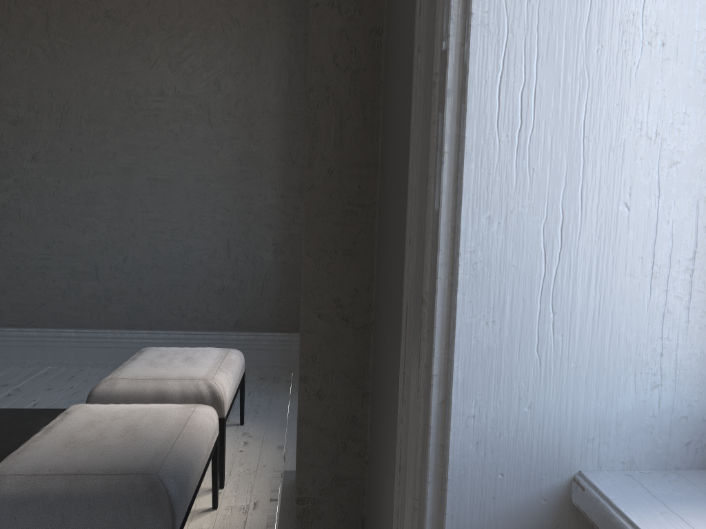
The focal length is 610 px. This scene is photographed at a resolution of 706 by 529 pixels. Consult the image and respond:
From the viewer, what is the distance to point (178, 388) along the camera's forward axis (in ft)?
8.66

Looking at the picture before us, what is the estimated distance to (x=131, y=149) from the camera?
4.45 meters

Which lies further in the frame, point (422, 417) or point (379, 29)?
point (379, 29)

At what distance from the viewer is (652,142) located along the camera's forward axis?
0.75m

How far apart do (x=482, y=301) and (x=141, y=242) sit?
4.21 metres

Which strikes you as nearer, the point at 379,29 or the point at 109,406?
the point at 379,29

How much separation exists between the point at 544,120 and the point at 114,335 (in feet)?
14.4

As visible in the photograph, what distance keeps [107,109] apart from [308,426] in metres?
3.62

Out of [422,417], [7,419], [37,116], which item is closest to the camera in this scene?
[422,417]

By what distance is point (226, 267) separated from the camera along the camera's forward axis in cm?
459

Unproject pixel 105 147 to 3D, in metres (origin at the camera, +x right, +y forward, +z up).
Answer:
(-1.99, 4.42, 0.85)

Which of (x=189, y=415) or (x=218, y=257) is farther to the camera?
(x=218, y=257)

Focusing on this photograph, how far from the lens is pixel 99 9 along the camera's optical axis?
4.34 m

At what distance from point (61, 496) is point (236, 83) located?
3.46 meters

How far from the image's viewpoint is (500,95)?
0.73m

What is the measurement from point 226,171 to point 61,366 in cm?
188

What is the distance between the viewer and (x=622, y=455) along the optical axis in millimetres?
782

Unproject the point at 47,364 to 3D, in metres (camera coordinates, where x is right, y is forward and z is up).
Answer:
(-2.43, 4.49, -0.73)

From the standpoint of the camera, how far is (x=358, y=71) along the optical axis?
160cm

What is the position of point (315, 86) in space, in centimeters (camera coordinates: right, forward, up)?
(-17, 159, 46)

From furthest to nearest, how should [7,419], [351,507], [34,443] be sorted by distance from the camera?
1. [7,419]
2. [34,443]
3. [351,507]

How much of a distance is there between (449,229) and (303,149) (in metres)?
3.98

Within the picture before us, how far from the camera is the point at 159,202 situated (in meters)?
4.50
